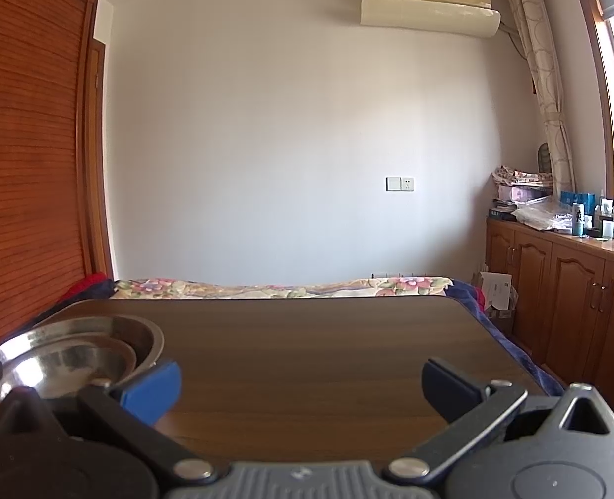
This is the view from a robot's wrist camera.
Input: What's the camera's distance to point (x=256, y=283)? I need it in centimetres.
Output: 230.9 cm
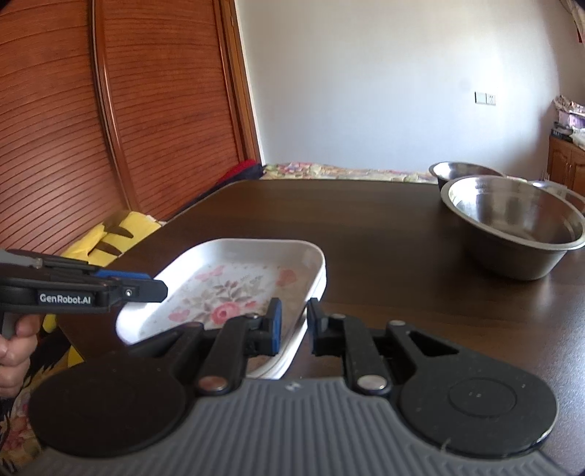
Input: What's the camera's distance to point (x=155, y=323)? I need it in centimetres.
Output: 17.1 cm
